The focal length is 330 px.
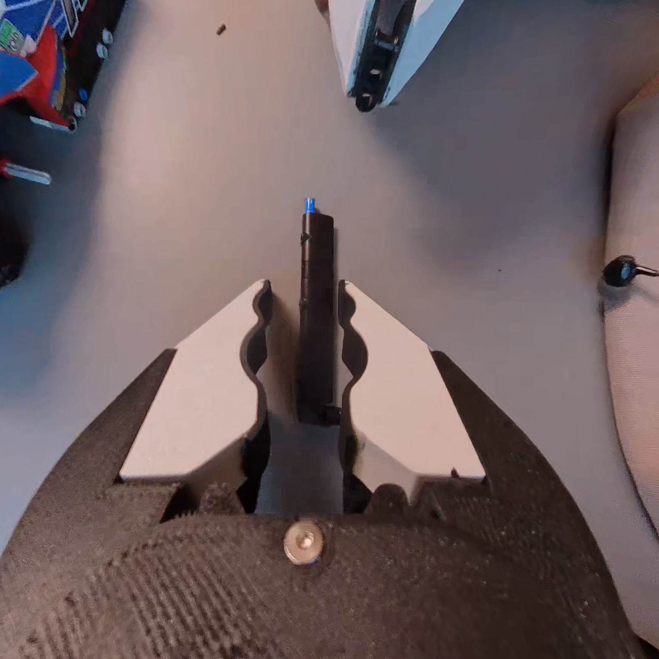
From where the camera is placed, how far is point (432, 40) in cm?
10.9

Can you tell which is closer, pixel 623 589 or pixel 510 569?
pixel 510 569

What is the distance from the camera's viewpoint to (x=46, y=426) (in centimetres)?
13.1

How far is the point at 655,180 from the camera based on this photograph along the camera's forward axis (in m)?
0.174

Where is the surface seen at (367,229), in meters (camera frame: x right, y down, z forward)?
(0.018, -0.051, 0.168)

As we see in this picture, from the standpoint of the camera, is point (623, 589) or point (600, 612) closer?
point (600, 612)

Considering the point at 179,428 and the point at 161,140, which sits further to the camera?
the point at 161,140

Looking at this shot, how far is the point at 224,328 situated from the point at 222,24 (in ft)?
0.559

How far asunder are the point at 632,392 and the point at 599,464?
40mm

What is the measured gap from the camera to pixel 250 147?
0.520 ft

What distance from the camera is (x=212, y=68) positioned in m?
0.158

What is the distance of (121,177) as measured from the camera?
0.144 m

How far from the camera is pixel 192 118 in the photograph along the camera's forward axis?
0.504 ft

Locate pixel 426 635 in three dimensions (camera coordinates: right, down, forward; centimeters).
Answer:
(1.2, 3.8, 4.4)

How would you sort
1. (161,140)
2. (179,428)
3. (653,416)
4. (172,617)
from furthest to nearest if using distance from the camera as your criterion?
(653,416), (161,140), (179,428), (172,617)

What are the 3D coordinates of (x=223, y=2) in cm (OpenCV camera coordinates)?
(-5.6, -17.2, 16.2)

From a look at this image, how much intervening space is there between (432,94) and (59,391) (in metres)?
0.236

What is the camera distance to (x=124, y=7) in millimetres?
151

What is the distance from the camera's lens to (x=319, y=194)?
0.164m

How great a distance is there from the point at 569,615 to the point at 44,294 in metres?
0.186

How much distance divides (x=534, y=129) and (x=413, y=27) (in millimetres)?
130

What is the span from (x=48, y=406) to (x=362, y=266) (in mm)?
151

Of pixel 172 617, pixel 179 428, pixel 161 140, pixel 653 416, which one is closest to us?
pixel 172 617
